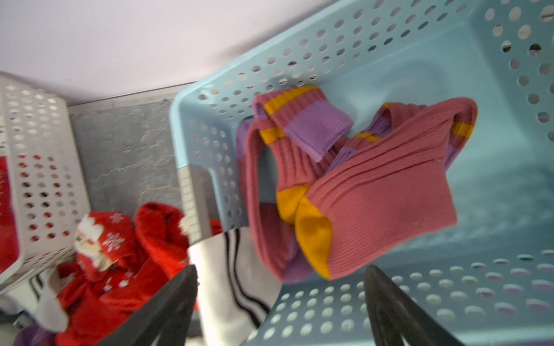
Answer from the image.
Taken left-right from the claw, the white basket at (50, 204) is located 33.7 cm left.
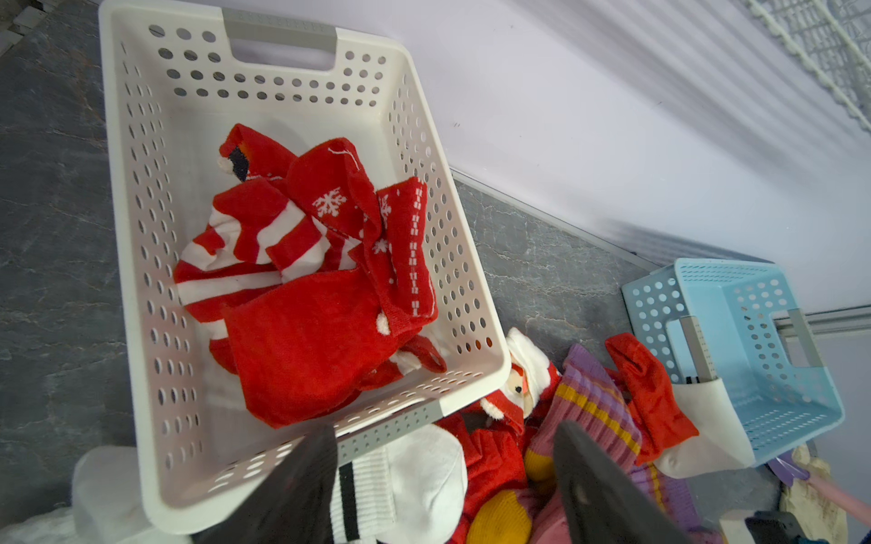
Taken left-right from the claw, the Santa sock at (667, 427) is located 23.1 cm right.
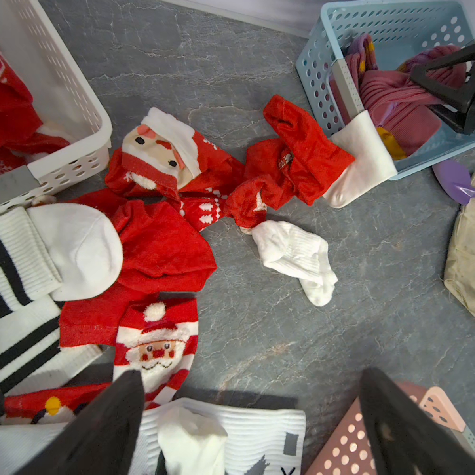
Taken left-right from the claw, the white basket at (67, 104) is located 17.8 cm left.
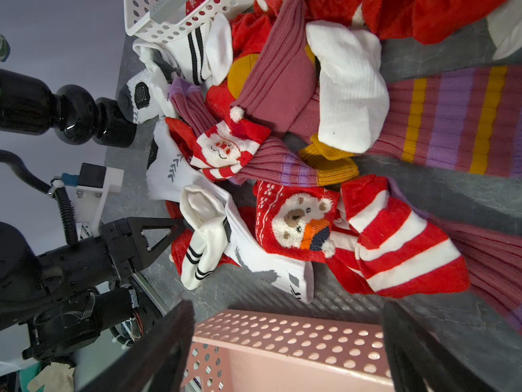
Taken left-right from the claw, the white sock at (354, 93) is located 6.2 cm right.
